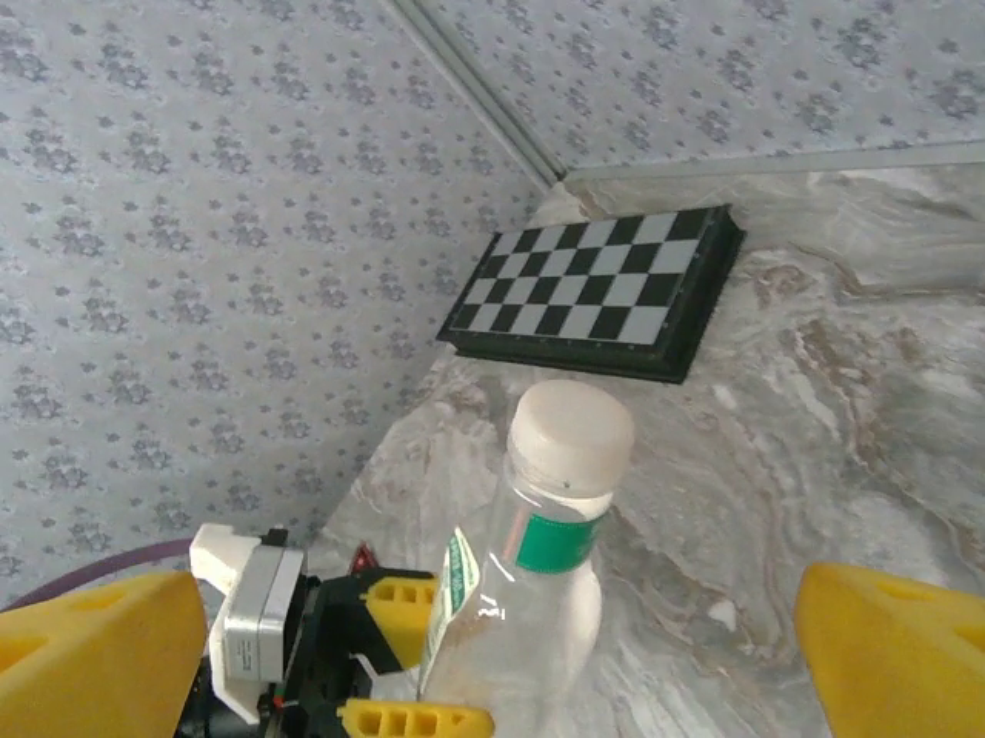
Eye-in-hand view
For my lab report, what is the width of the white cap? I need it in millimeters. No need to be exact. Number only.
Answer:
39
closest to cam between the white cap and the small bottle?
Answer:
white cap
